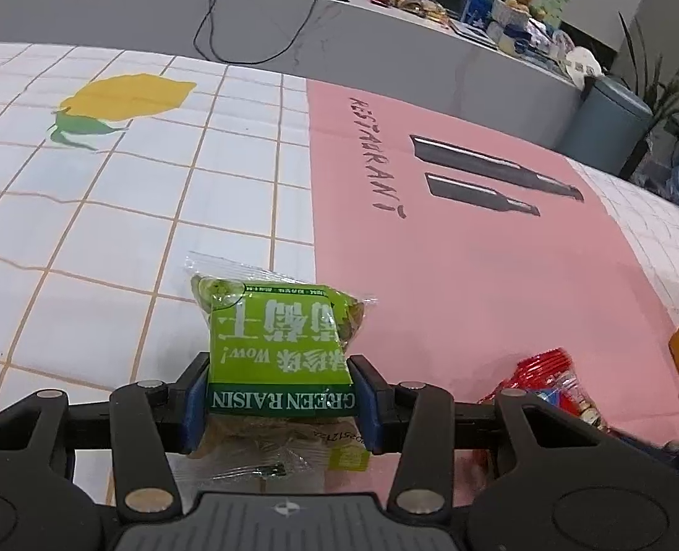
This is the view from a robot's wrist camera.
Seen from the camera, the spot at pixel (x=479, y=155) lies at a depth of 37.8 cm.
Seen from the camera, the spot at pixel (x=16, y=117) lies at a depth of 24.3 cm.
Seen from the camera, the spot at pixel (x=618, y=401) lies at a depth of 22.4 cm.
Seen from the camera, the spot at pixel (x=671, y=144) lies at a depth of 185.6 cm.
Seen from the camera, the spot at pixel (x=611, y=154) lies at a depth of 134.2 cm.
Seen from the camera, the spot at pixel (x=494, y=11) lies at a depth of 135.4 cm.
